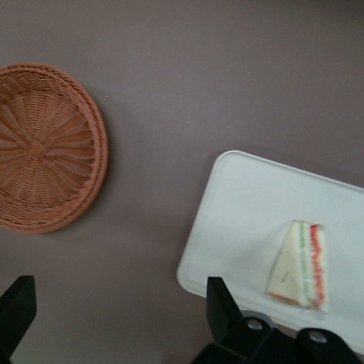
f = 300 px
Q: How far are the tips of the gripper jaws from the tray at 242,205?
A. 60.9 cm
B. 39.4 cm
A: B
